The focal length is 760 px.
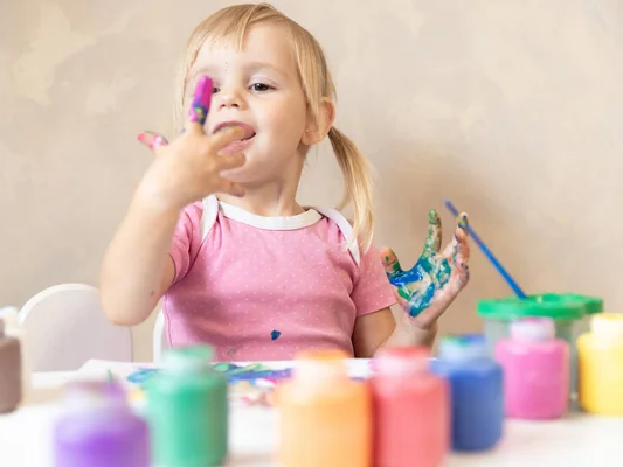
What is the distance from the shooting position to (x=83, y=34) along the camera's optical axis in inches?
48.3

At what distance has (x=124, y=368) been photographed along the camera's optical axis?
2.48ft

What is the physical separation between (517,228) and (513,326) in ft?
2.30

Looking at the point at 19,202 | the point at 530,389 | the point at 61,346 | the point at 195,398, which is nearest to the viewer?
the point at 195,398

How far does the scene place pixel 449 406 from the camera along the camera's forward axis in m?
0.52

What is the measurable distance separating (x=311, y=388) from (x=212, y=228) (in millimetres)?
638

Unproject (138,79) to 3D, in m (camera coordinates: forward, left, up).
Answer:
(1.24, 0.28, 0.25)

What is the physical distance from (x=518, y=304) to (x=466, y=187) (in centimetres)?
63

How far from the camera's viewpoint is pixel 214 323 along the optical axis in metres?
1.02

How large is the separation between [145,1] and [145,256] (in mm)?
621

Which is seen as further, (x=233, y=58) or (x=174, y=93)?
(x=174, y=93)

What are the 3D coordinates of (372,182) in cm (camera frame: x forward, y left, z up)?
(120, -10, 8)

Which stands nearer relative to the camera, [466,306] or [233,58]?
[233,58]

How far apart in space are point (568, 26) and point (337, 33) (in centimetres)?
38

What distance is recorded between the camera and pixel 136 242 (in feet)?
2.50

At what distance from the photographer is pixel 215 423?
48 centimetres

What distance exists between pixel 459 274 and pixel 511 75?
0.41m

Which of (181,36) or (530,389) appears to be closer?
(530,389)

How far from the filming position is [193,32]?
3.73ft

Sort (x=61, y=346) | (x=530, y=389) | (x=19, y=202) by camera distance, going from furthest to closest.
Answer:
(x=19, y=202) > (x=61, y=346) > (x=530, y=389)

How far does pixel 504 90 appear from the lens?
127cm

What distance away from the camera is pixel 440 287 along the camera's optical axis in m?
1.09

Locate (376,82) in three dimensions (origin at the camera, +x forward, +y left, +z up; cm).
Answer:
(127, -11, 25)
